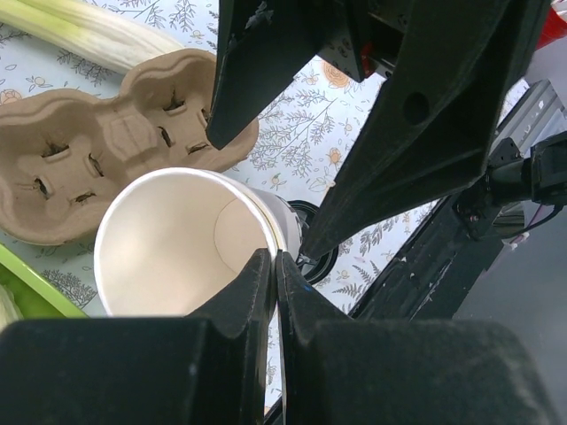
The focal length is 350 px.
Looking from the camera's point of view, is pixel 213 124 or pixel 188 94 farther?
pixel 188 94

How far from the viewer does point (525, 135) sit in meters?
0.621

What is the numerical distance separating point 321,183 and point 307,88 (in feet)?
0.396

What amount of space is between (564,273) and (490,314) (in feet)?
0.733

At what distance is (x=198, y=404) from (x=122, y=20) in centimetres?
36.1

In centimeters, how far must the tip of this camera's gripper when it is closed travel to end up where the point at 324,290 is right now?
27.2

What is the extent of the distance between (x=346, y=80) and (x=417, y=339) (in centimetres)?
47.7

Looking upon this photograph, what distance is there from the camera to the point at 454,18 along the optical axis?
78mm

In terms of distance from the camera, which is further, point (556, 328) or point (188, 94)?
point (556, 328)

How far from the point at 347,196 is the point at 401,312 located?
0.377 meters

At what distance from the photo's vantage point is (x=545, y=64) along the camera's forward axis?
648 mm

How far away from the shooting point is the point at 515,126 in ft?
2.006

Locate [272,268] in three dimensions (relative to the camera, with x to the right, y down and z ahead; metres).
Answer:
(-0.001, 0.019, 0.122)

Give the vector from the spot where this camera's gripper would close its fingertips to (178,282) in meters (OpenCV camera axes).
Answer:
(-0.052, 0.018, 0.040)

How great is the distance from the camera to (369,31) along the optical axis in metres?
0.157

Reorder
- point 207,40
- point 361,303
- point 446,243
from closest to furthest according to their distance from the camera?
point 207,40
point 361,303
point 446,243

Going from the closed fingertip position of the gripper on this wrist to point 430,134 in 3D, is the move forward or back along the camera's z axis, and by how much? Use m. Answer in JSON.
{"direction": "back", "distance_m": 0.023}

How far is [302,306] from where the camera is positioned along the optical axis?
85mm

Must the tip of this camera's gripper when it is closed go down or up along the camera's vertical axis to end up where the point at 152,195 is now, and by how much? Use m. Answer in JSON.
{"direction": "up", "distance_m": 0.027}

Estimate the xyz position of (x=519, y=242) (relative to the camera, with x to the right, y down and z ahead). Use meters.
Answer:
(0.403, 0.044, 0.570)

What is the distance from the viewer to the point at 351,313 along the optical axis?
0.423m

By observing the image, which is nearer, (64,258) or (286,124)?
(64,258)

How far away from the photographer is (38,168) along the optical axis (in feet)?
0.915

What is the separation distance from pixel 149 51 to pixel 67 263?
0.666ft

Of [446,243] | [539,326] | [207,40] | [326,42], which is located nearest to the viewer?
[326,42]

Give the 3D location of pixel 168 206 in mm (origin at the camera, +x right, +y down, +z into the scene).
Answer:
(-54, -4, 173)

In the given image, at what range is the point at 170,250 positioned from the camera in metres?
0.189
